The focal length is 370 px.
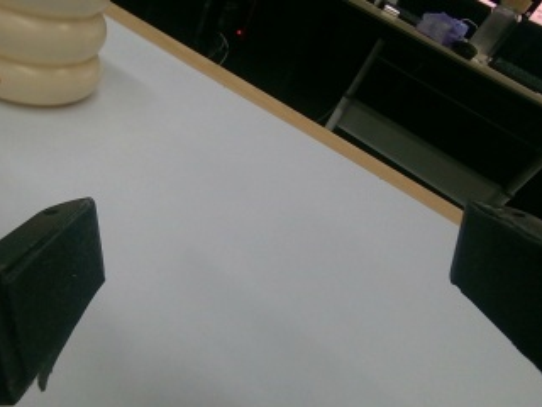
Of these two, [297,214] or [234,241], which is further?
[297,214]

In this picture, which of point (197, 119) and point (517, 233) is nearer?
point (517, 233)

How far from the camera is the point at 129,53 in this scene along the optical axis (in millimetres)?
381

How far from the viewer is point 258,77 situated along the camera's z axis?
1725 millimetres

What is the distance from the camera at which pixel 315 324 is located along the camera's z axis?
21.2 cm

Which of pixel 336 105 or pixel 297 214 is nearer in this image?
pixel 297 214

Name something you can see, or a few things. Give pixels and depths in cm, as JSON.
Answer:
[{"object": "pot", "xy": [22, 51], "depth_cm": 22.3}]

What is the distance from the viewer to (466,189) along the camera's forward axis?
1.543m

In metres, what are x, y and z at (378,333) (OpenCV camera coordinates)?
(0.064, 0.078, 0.227)

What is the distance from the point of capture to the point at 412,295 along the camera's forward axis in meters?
0.266

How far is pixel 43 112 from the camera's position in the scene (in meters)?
0.254

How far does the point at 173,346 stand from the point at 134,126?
7.27 inches

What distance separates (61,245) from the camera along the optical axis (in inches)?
2.81

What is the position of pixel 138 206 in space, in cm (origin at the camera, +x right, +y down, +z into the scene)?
(-8.3, 0.2, 22.5)

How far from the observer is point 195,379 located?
162mm

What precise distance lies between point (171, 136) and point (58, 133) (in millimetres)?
84

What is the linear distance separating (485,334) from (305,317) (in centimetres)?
14.2

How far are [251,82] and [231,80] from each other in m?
1.336
